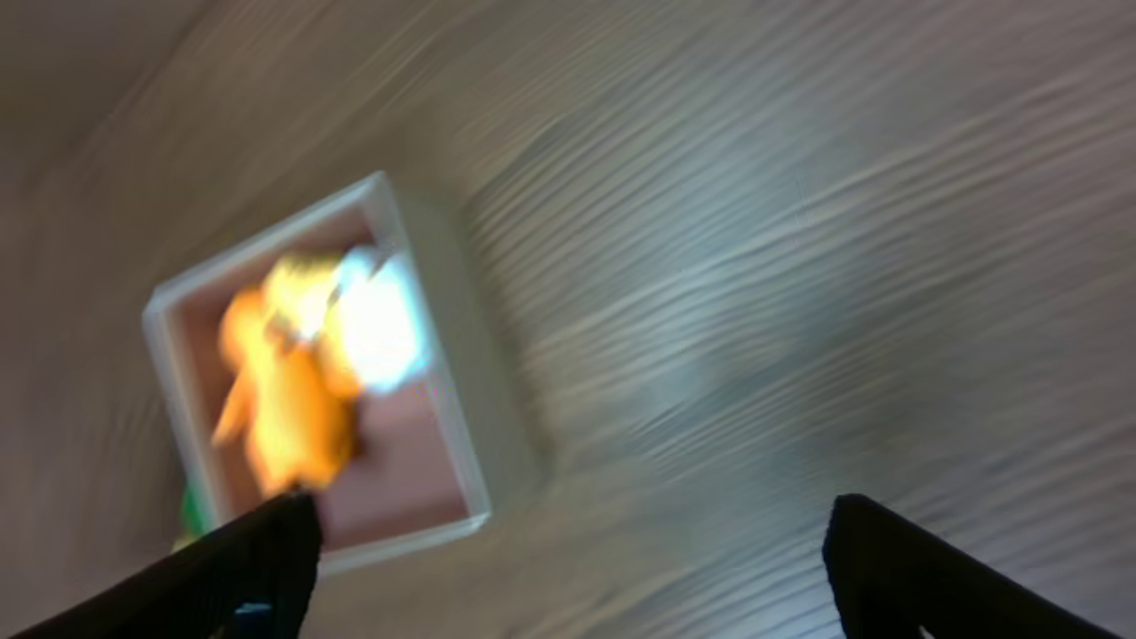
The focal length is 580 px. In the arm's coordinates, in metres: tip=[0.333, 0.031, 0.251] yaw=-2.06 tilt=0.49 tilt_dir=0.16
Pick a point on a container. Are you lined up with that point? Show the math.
Container: pixel (444, 464)
Spot straight below the gripper: (700, 358)
Error right in the picture ≈ -0.173 m
Error up in the picture ≈ -0.081 m
Picture right, in the arm's axes = (cos(yaw), sin(yaw)) = (cos(-2.06), sin(-2.06)) = (-0.470, -0.883)
Picture up, in the arm's axes = (-sin(yaw), cos(yaw)) = (0.883, -0.470)
Move = error right × picture right + error up × picture up = -0.173 × (-0.470, -0.883) + (-0.081) × (0.883, -0.470) = (0.010, 0.191) m
New position = tip + move = (0.333, 0.031) + (0.010, 0.191) = (0.343, 0.222) m
Length of the move = √(0.010² + 0.191²) = 0.191 m
Lined up (within 0.02 m)? 0.191 ≥ 0.02, so no
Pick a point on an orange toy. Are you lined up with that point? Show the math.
Orange toy: pixel (281, 405)
Spot straight below the gripper: (700, 358)
Error right in the picture ≈ -0.261 m
Error up in the picture ≈ -0.036 m
Picture right, in the arm's axes = (cos(yaw), sin(yaw)) = (cos(-2.06), sin(-2.06)) = (-0.470, -0.883)
Picture up, in the arm's axes = (-sin(yaw), cos(yaw)) = (0.883, -0.470)
Move = error right × picture right + error up × picture up = -0.261 × (-0.470, -0.883) + (-0.036) × (0.883, -0.470) = (0.091, 0.247) m
New position = tip + move = (0.333, 0.031) + (0.091, 0.247) = (0.424, 0.278) m
Length of the move = √(0.091² + 0.247²) = 0.263 m
Lined up (within 0.02 m)? 0.263 ≥ 0.02, so no
